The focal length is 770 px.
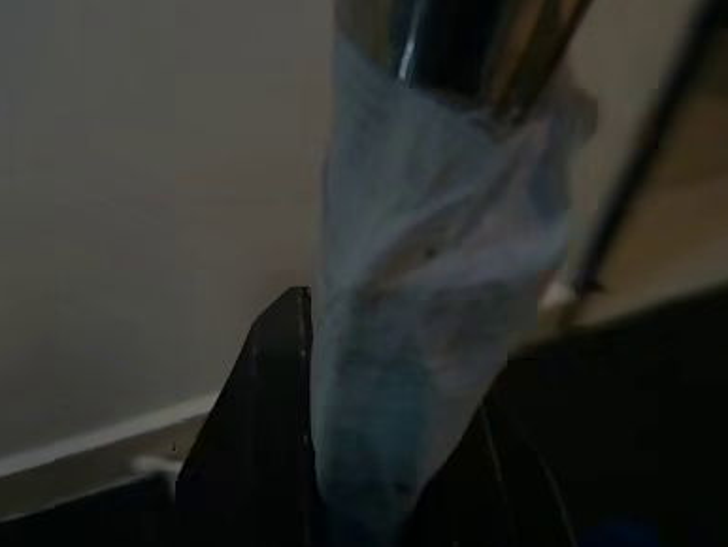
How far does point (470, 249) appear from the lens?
57 mm

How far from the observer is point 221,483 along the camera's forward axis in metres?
0.068

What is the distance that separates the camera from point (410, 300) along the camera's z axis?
0.187 ft

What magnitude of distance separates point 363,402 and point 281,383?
1.4 cm

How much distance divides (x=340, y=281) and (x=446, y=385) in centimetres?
1.1

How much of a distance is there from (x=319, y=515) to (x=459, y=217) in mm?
29

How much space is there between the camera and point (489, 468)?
7.1 cm

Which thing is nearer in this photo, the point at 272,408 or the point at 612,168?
the point at 272,408

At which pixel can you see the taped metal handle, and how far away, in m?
[447, 221], 0.056 m

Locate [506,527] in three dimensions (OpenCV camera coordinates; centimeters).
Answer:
(1.2, 2.1, 6.6)

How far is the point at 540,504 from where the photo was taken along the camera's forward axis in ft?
0.229

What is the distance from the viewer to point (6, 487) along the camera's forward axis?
66.2 centimetres

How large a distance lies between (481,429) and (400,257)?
0.081 feet

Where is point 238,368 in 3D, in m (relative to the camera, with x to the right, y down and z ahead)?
(-0.013, 0.010, 0.077)

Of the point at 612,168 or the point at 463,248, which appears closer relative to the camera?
the point at 463,248

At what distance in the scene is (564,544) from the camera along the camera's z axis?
2.67 inches

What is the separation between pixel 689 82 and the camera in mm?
716
